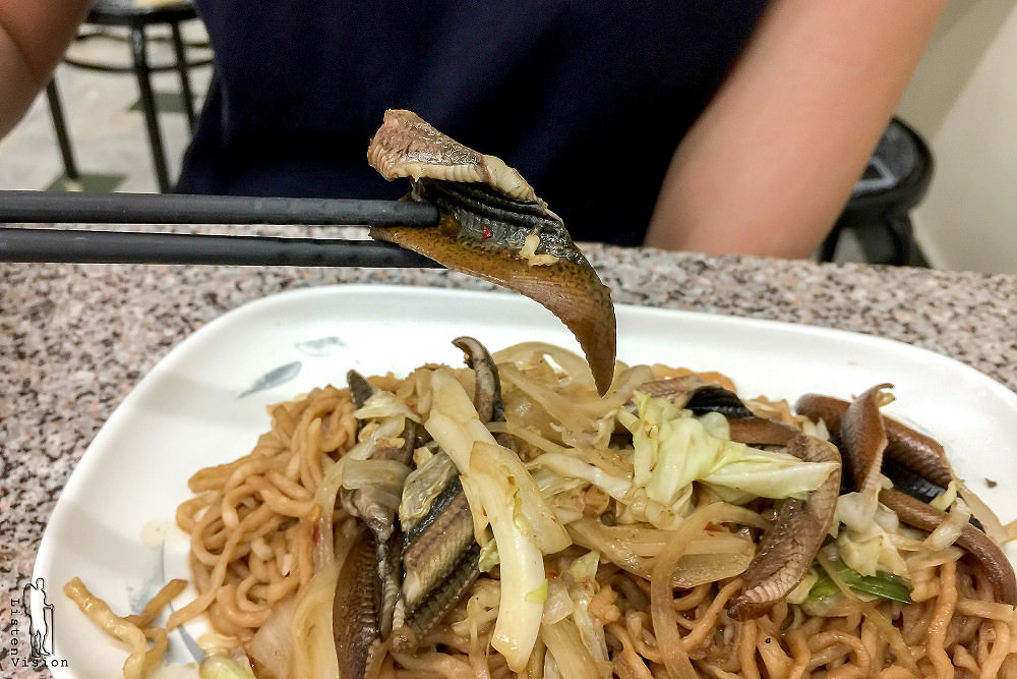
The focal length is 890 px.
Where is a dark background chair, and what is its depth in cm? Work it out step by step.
Location: (887, 200)
Opposite edges: (865, 260), (912, 129)
Apparent size = √((912 - 865)² + (260 - 129)²) = 139 px
True size ≈ 18.4 cm
Distance from the camera = focal length · true size / apparent size = 890 · 18.4 / 139 = 117.8 cm
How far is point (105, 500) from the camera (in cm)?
60.3
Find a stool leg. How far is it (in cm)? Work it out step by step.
Location: (148, 105)
Opposite edges: (134, 25), (165, 190)
Apparent size = √((165 - 134)² + (190 - 25)²) = 168 px
True size ≈ 29.9 cm
Distance from the camera = focal length · true size / apparent size = 890 · 29.9 / 168 = 158.4 cm
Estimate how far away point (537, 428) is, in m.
0.604
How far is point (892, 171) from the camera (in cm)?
118.1
